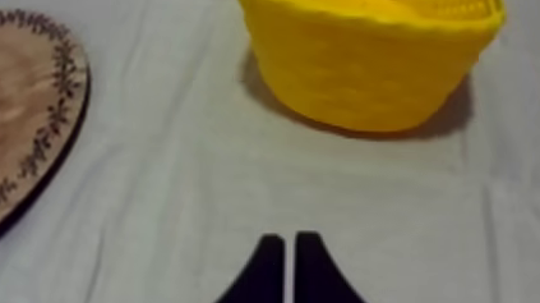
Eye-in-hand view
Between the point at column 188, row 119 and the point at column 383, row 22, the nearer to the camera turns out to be the point at column 383, row 22.
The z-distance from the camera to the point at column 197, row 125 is 0.356 m.
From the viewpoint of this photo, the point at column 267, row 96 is 0.379 m away.
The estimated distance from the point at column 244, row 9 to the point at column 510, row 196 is 0.223 m.
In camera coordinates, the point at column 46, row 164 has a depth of 0.316 m.
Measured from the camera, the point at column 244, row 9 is 0.309 m away.
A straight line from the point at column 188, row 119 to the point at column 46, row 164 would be 0.109 m long.
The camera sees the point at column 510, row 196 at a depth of 0.321 m.
